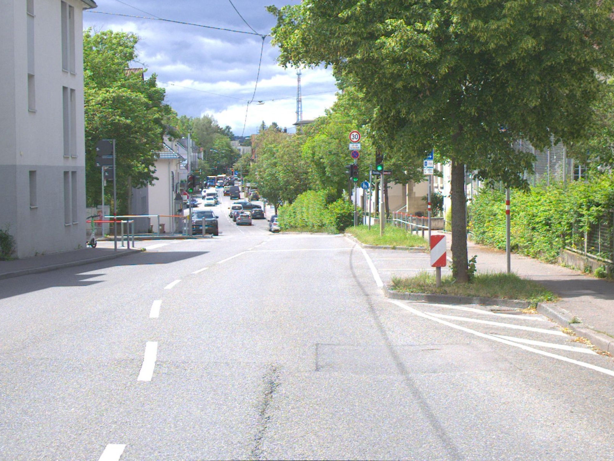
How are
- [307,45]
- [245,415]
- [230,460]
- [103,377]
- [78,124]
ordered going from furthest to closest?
1. [78,124]
2. [307,45]
3. [103,377]
4. [245,415]
5. [230,460]

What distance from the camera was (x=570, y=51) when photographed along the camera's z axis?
2020 centimetres

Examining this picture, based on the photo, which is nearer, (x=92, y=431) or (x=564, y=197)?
(x=92, y=431)

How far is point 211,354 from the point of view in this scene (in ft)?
43.7

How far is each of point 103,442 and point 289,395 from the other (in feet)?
8.13

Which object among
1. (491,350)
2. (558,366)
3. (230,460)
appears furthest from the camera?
(491,350)

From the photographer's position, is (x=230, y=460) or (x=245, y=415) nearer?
(x=230, y=460)

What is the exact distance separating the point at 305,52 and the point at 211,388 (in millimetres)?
10451

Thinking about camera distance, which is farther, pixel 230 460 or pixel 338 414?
pixel 338 414

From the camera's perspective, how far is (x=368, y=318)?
17624 mm

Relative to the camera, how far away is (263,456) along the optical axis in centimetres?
814

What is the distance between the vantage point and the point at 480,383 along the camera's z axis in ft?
37.2

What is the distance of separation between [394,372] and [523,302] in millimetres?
7128

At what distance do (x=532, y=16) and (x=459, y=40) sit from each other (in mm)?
1248

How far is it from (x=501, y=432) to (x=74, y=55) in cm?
3655

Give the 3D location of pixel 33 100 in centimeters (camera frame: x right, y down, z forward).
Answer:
(-793, -372, 3798)

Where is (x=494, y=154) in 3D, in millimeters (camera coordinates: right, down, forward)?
(2975, -1194, 20914)

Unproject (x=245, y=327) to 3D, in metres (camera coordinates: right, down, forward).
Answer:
(-0.75, 1.18, 16.06)

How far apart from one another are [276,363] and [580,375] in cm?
287

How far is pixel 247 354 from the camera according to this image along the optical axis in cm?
1336

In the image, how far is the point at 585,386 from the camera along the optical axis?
1124cm

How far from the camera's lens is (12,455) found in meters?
8.01

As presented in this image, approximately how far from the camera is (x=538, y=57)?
20449 millimetres
